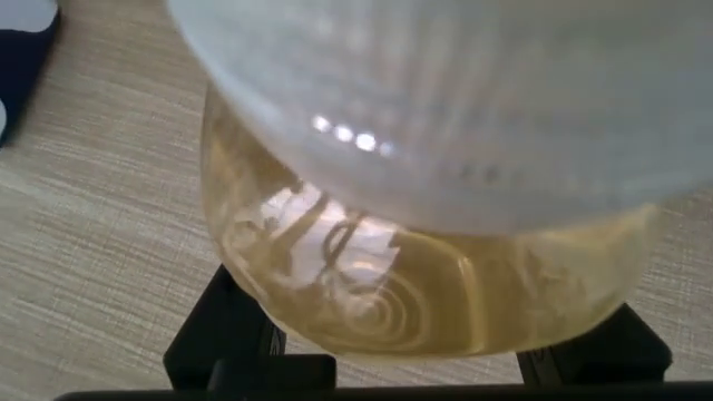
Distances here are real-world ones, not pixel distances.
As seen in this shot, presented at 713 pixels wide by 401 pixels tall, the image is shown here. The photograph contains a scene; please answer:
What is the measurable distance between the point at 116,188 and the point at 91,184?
1.7 cm

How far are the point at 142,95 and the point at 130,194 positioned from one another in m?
0.07

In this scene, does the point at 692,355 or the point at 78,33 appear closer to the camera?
the point at 692,355

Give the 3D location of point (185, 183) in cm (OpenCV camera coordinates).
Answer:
(-10.1, -1.0, 21.5)

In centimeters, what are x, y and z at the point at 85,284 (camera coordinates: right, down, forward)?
(-15.1, 4.7, 20.2)

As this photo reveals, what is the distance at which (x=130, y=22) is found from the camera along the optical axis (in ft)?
0.86

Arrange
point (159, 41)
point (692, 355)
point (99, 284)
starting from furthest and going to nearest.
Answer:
point (159, 41) > point (99, 284) > point (692, 355)

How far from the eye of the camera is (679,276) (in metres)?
0.17

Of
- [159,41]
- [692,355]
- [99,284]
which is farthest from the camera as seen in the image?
[159,41]

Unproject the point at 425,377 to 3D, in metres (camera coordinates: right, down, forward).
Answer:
(0.033, 0.083, 0.172)

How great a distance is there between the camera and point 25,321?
199 mm

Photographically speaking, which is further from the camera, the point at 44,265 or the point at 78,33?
the point at 78,33

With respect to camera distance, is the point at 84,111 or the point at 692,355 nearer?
the point at 692,355

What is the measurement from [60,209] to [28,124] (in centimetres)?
7.3

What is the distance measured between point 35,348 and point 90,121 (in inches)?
5.42

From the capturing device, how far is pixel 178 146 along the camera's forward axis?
224 mm

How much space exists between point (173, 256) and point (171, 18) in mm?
172

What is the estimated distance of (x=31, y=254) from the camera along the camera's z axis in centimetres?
21.1

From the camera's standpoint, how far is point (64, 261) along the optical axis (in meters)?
0.21

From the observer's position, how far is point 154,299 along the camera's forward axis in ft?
0.64

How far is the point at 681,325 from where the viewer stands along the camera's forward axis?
16.7cm

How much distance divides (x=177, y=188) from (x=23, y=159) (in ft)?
0.37

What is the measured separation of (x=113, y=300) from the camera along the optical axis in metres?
0.20
